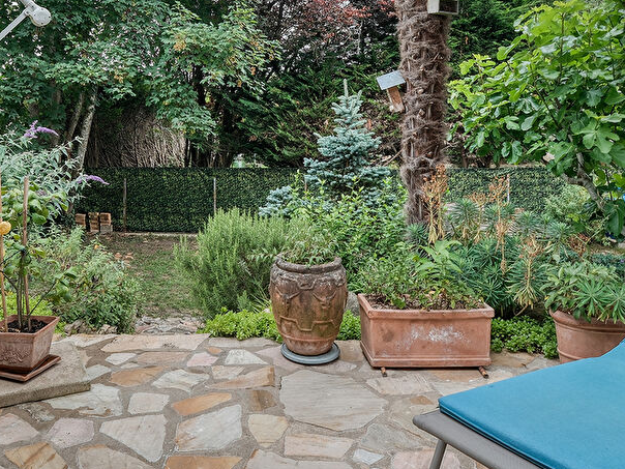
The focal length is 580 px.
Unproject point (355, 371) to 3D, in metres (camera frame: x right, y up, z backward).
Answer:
(0.19, -0.70, -3.53)

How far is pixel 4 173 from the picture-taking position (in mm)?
4716

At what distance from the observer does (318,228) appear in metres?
4.07

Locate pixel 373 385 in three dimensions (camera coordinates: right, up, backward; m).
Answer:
(0.27, -0.73, -3.35)

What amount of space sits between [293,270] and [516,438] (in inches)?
64.3

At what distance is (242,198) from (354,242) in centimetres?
456

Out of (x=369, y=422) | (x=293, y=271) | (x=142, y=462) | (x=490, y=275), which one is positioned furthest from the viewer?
(x=490, y=275)

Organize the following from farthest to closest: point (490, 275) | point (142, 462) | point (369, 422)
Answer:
point (490, 275) → point (369, 422) → point (142, 462)

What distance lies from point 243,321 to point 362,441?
4.96ft

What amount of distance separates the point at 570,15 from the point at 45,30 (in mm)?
6416

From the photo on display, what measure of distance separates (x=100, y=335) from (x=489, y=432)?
8.71ft

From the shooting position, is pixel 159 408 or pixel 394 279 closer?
pixel 159 408

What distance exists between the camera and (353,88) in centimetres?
985

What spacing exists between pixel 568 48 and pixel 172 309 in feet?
13.5

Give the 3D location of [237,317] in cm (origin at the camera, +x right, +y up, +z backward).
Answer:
(-56, -52, -418)

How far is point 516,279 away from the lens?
13.5ft

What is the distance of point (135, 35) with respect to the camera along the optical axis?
724 centimetres

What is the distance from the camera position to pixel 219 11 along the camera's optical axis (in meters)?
9.12

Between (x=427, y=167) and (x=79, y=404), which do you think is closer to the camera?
(x=79, y=404)

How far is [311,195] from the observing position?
17.4 feet

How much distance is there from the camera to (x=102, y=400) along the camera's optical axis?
9.70 feet

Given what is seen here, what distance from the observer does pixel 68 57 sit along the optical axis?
7109mm

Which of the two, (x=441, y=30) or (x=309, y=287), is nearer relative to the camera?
(x=309, y=287)
